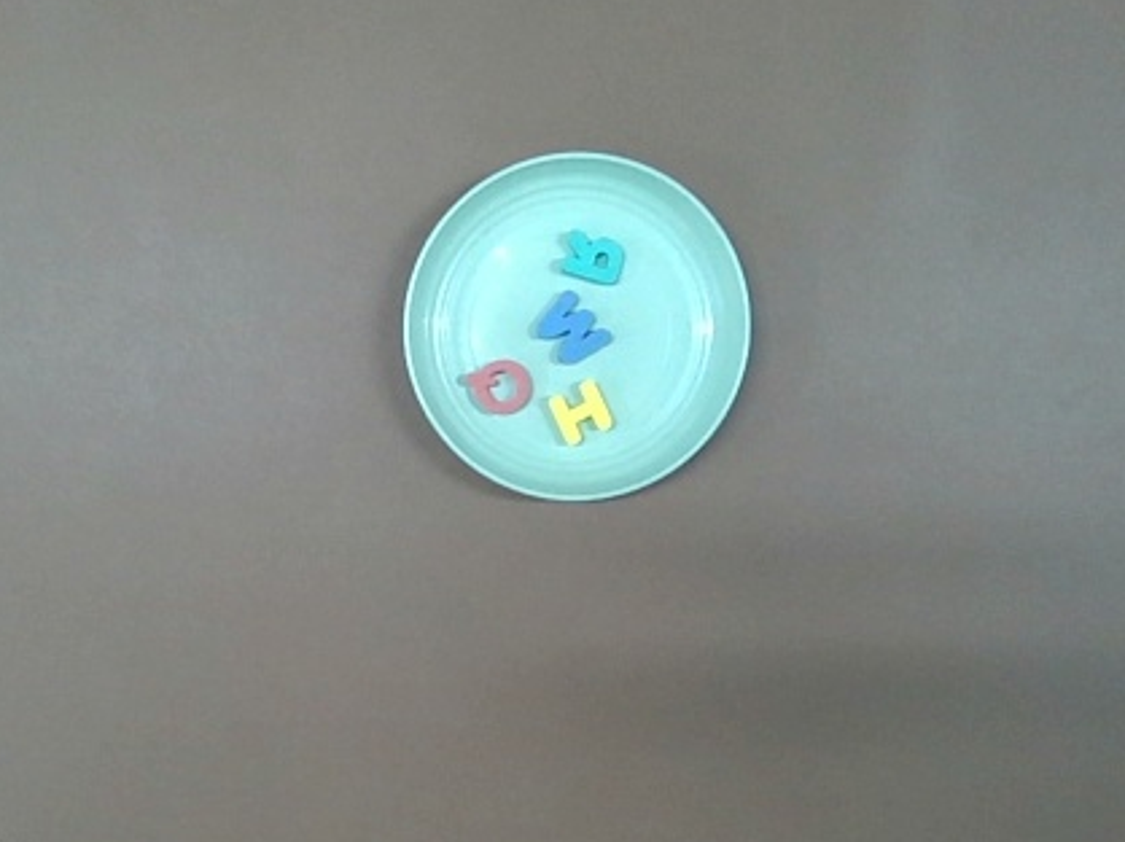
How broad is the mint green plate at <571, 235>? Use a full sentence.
The physical width of the mint green plate at <571, 235> comes out to 198 mm.
